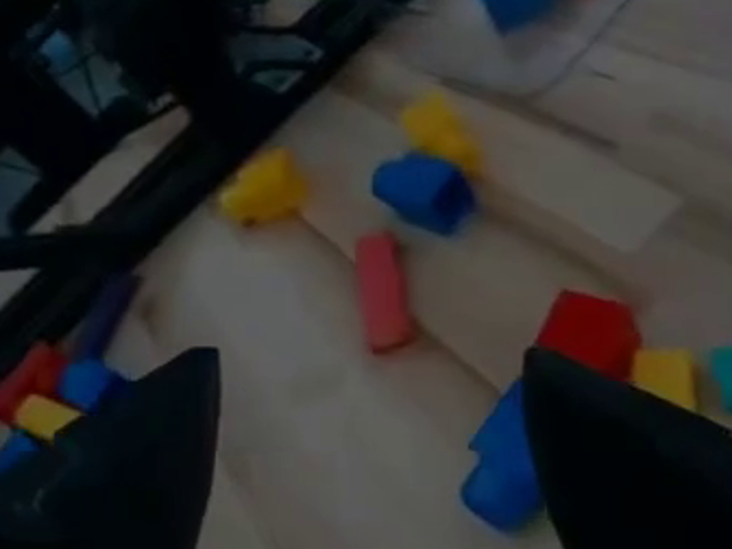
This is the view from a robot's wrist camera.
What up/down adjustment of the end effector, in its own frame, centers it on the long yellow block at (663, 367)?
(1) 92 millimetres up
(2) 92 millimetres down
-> (2) 92 millimetres down
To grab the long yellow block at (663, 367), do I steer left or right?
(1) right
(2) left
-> (1) right
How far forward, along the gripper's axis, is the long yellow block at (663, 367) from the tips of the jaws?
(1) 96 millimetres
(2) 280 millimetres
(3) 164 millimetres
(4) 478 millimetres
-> (3) 164 millimetres
